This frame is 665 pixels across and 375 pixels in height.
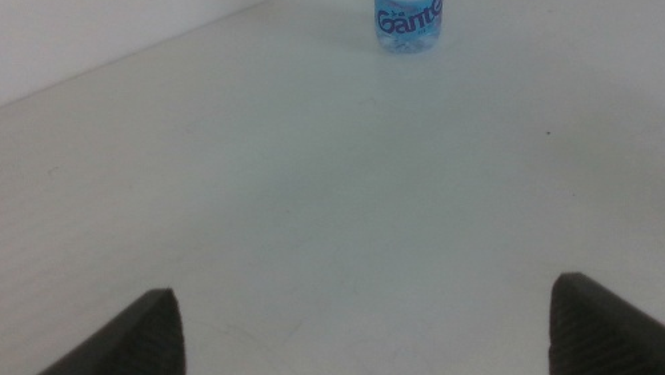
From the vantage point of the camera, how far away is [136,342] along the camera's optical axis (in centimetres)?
9.6

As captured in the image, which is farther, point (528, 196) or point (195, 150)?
point (195, 150)

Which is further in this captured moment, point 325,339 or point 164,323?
point 325,339

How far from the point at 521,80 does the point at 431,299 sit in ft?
0.851

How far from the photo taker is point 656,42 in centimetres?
57.0

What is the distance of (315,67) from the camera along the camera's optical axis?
0.609 metres

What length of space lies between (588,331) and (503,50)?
534 mm

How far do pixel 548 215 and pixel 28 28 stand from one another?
0.477m

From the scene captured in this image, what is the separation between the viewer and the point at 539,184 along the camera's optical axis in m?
0.456

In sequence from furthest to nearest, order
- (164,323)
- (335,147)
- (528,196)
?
(335,147) → (528,196) → (164,323)

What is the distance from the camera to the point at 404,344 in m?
0.375

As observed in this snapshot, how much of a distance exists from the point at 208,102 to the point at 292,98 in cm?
8.2

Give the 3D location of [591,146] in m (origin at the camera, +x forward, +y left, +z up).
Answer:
(0.480, -0.208, 0.033)

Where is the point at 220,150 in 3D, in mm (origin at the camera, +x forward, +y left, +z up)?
(536, 99, 33)

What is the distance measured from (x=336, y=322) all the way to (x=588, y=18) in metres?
0.434

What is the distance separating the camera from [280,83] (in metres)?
0.596

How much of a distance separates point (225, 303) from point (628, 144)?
33.4 cm

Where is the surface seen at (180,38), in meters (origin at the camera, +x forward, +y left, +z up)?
(0.658, 0.165, 0.162)

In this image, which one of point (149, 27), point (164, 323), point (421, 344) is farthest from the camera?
point (149, 27)

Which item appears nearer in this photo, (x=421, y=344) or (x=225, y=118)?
(x=421, y=344)

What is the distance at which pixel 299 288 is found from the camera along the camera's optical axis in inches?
16.35

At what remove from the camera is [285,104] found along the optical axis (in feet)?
1.878

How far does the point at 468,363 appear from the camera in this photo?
0.361 meters
